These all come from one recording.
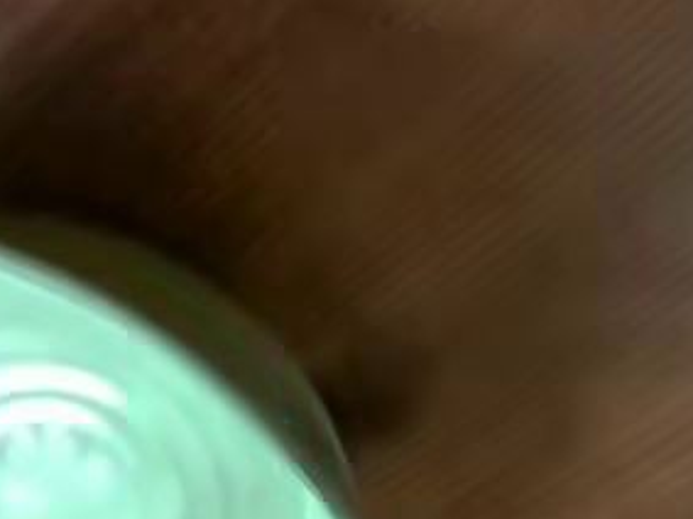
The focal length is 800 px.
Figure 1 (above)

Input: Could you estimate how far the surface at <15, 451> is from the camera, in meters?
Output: That's 0.136 metres.
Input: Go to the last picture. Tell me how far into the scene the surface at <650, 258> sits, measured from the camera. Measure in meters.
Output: The depth is 0.119 metres.
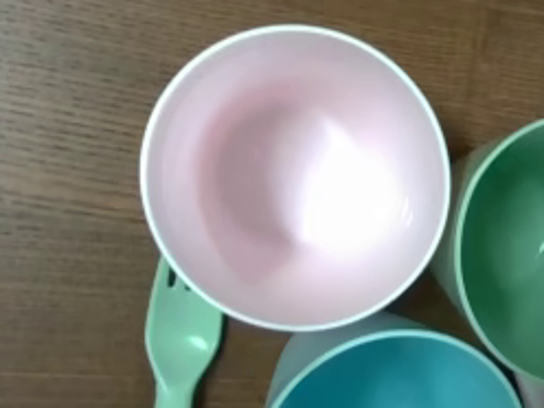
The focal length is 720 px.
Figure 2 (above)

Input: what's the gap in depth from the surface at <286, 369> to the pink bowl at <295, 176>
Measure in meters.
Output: My estimate is 0.045 metres.
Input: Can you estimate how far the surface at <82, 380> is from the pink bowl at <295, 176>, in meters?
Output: Estimated: 0.102 metres.
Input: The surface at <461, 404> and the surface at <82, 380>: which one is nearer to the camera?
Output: That's the surface at <461, 404>.
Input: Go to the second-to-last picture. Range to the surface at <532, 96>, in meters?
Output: The surface at <532, 96> sits about 0.114 metres away.
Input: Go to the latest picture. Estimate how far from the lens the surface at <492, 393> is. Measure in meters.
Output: Roughly 0.196 metres from the viewpoint.
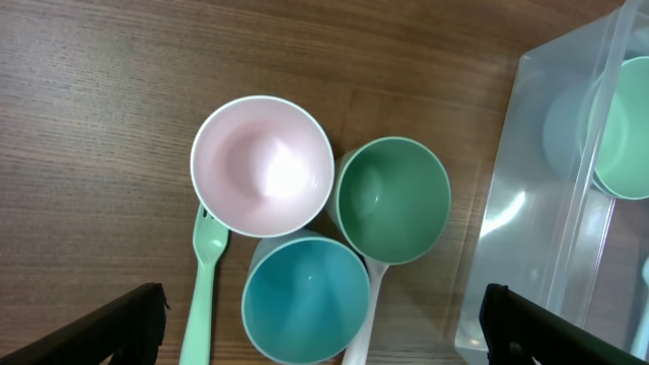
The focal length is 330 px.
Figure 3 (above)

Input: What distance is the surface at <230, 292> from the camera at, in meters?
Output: 0.259 metres or so.
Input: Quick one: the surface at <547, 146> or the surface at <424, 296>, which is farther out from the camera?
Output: the surface at <424, 296>
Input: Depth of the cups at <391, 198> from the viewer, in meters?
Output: About 0.265 metres from the camera.
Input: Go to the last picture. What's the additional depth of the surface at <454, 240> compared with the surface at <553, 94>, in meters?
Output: Close to 0.043 metres.
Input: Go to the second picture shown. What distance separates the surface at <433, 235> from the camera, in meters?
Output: I'd estimate 0.181 metres.
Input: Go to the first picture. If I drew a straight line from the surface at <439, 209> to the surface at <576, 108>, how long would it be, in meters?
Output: It comes to 0.025 metres.
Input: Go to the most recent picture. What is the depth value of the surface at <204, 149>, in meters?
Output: Depth: 0.177 metres.
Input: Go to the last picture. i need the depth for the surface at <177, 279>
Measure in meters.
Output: It's roughly 0.248 metres from the lens.
